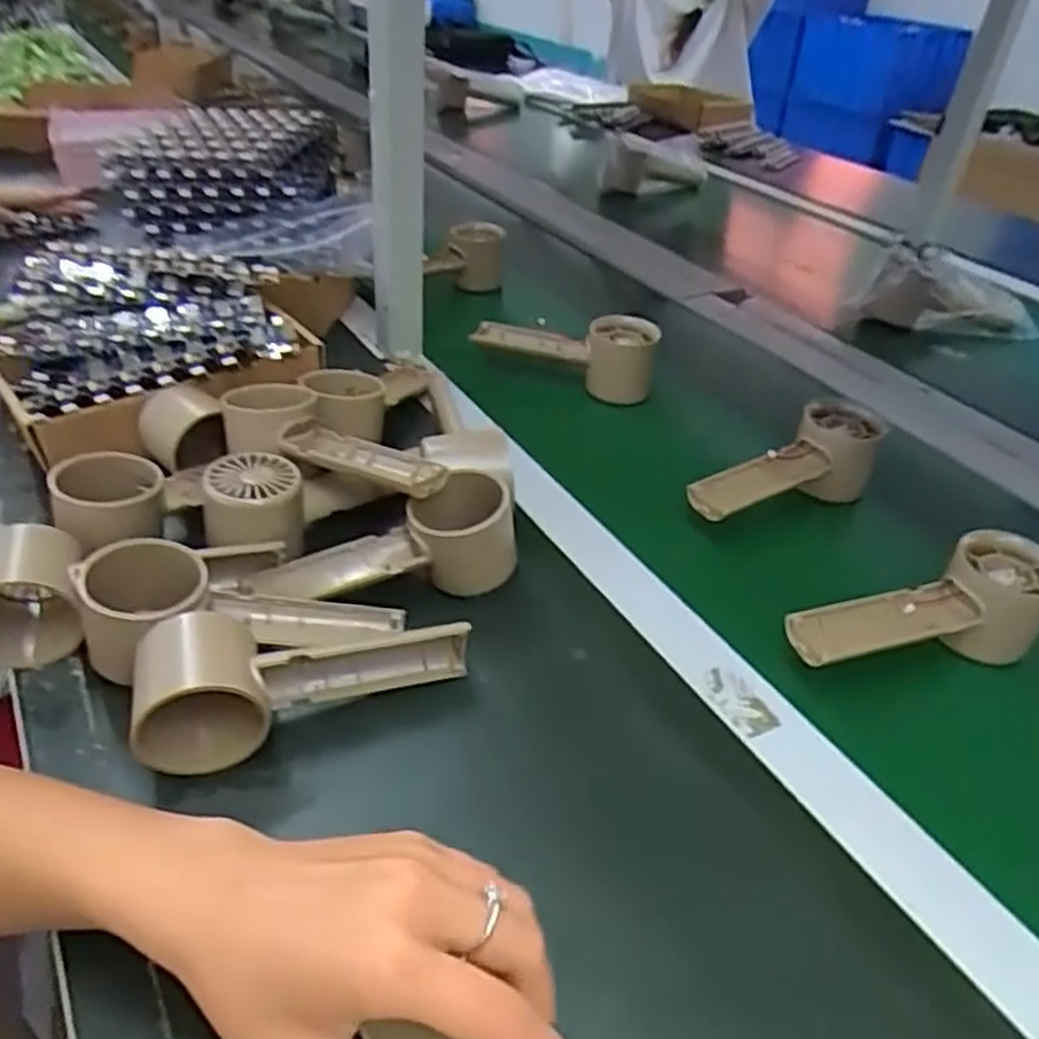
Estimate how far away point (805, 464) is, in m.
0.539
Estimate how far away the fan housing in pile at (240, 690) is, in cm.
40.6
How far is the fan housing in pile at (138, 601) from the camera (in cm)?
41.8
